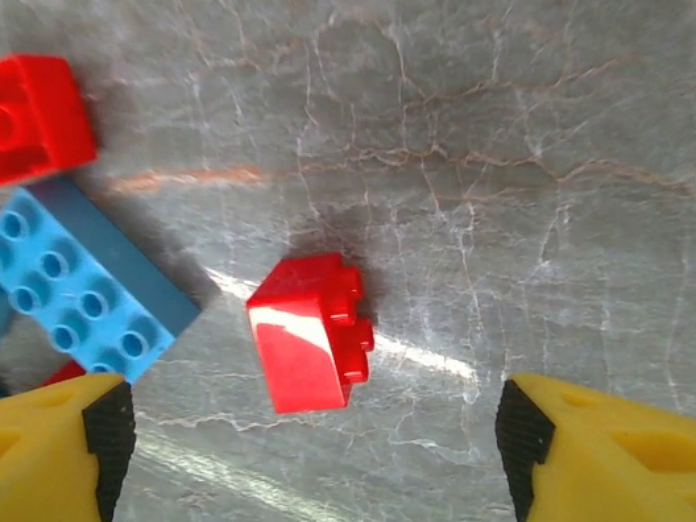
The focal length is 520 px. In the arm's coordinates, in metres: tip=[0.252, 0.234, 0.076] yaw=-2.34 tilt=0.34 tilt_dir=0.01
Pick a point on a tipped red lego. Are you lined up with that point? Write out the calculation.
Tipped red lego: at (310, 332)
Going straight down, the gripper lands at: (349, 314)
Offset right in the picture ~ -0.009 m
Offset up in the picture ~ -0.004 m
Picture right, in the arm's axes = (cos(yaw), sin(yaw)) = (cos(-2.34), sin(-2.34)) = (-0.696, -0.718)
Picture up, in the arm's axes = (-sin(yaw), cos(yaw)) = (0.718, -0.696)
Move = offset right * picture right + offset up * picture up = -0.009 * (-0.696, -0.718) + (-0.004) * (0.718, -0.696) = (0.003, 0.009) m
Goal = tip + move = (0.252, 0.234) + (0.003, 0.009) = (0.255, 0.243) m
Distance to move = sqrt(0.003**2 + 0.009**2) = 0.009 m
Lined up (within 0.02 m)? 0.009 < 0.02, so yes
